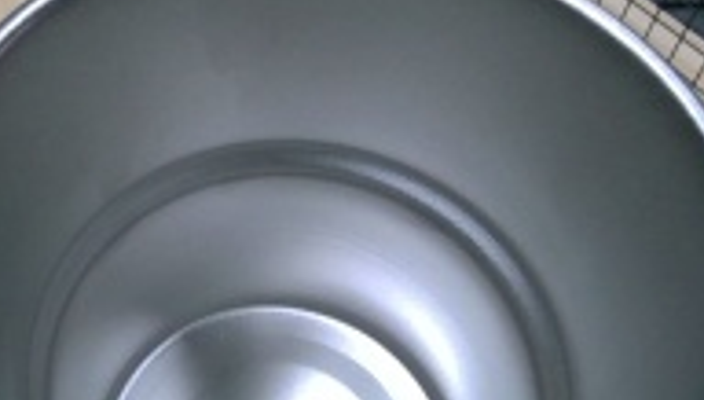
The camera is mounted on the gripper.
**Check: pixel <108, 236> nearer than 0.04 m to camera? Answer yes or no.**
No.

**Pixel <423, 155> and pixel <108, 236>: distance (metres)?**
0.041 m.

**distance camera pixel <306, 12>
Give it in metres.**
0.092 m.

